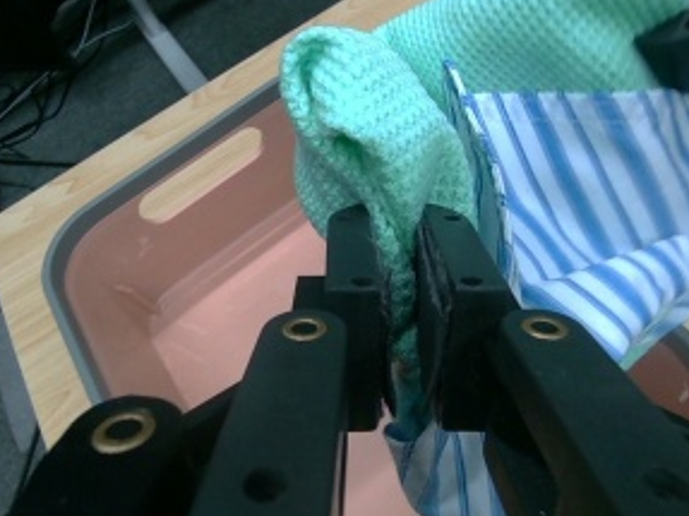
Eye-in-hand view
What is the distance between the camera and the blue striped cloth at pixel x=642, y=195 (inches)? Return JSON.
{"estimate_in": 4.9}

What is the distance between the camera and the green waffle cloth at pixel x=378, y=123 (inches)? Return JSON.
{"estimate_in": 3.8}

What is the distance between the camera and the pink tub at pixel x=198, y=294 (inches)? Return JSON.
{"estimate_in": 13.4}

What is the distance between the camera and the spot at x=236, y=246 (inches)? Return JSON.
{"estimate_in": 13.8}

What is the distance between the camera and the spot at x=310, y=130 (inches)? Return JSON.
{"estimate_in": 3.8}

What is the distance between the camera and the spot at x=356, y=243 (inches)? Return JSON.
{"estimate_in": 3.7}

